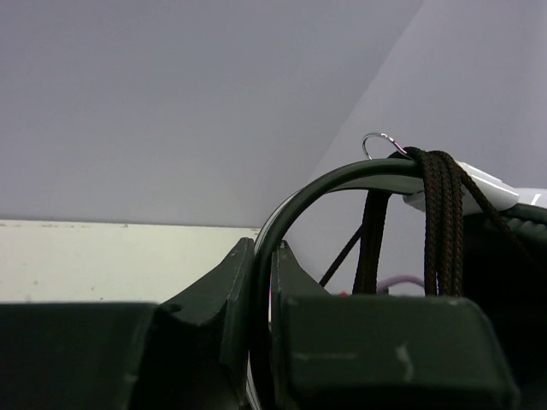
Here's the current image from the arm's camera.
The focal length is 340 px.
1. By what amount is point (365, 46) deeper than point (40, 190)?
A. 3.4 in B. 6.9 in
B. 6.9 in
2. Quick check: how far is point (40, 190) from point (215, 225)?
A. 17.6 in B. 24.8 in C. 34.8 in
A. 17.6 in
3. Identify the one closer to the camera: point (327, 155) or point (207, 139).
A. point (207, 139) B. point (327, 155)
A. point (207, 139)
4. I want to know how far point (469, 62) is from the camera.
A. 12.8 in B. 27.8 in C. 5.9 in
B. 27.8 in
5. Using depth, how far is point (230, 38) from point (469, 62)?
A. 19.9 in B. 32.5 in
A. 19.9 in
6. Estimate depth: point (215, 225).
A. 20.5 in B. 38.6 in
B. 38.6 in
7. Depth of point (230, 38) from the viewer?
A. 24.9 in B. 15.1 in
A. 24.9 in
